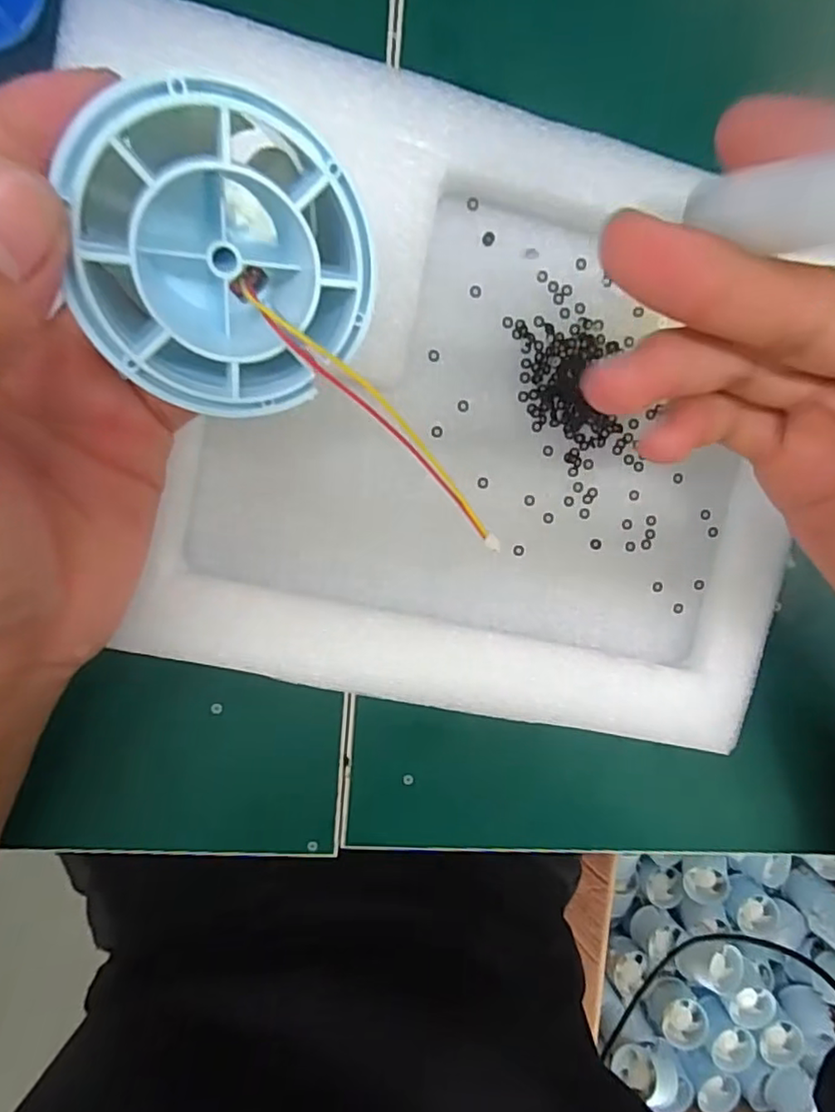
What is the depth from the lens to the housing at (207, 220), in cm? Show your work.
Opposite edges: (209, 78), (209, 416)
Real span parallel to the image plane ≈ 6.5 cm
Apparent span = 416 − 78 = 338 px
Focal length ≈ 610 px
Depth = focal length × real span ÷ apparent span = 610 × 6.5 ÷ 338 = 11.7 cm
